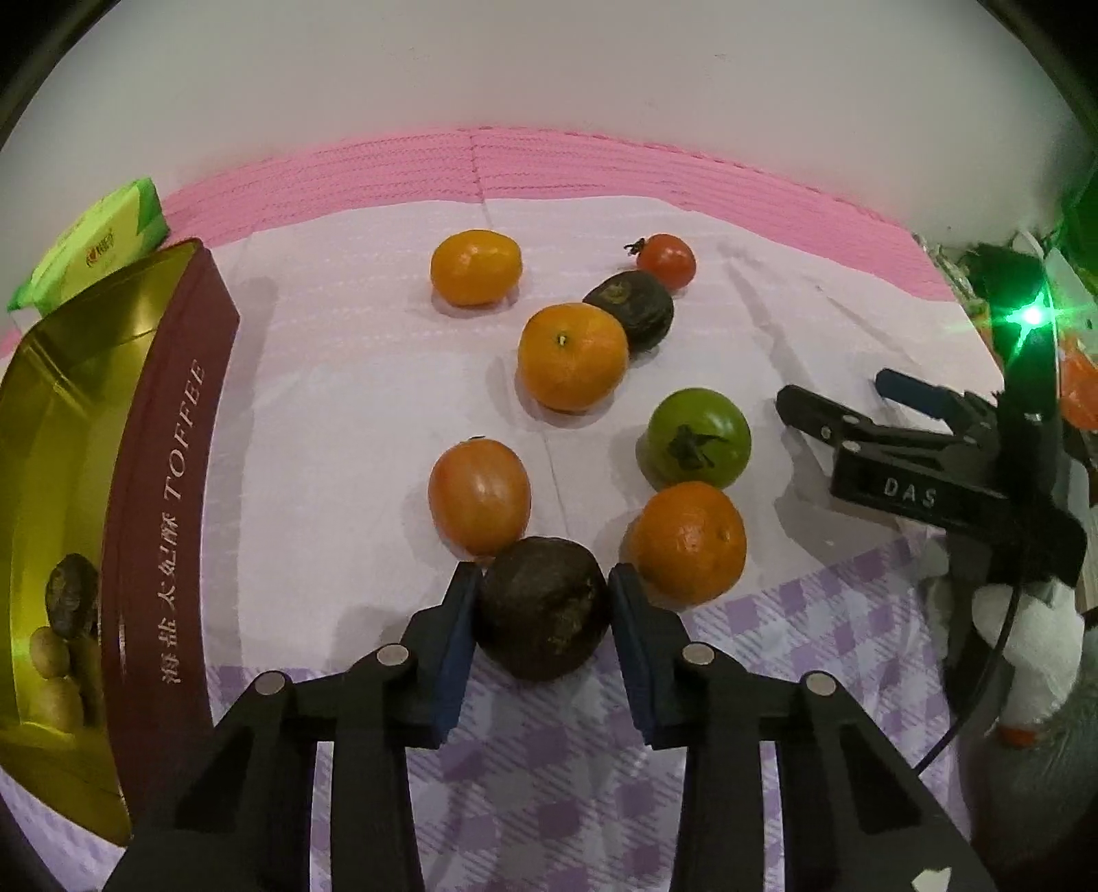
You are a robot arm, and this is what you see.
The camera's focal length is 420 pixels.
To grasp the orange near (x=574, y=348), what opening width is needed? about 3.8 cm
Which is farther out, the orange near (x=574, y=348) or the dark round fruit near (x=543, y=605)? the orange
